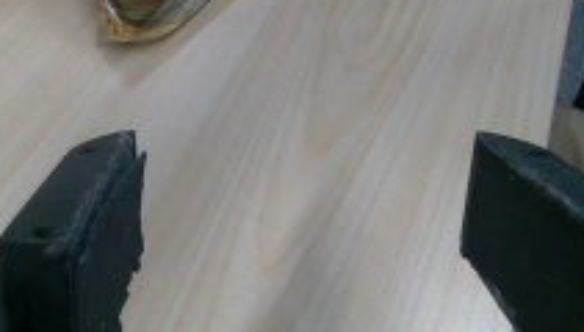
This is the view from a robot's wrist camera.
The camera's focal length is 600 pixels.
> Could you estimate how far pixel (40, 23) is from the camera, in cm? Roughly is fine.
21 centimetres
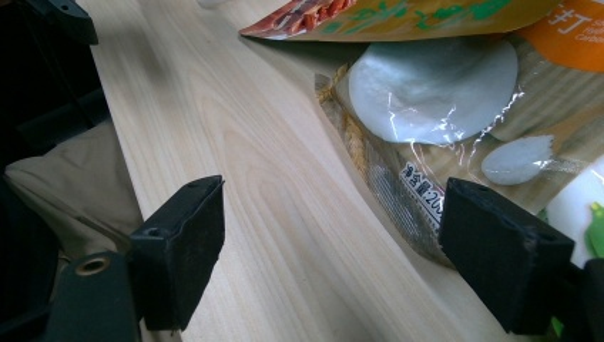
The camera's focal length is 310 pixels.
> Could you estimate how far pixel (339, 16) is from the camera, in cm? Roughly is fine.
22 centimetres
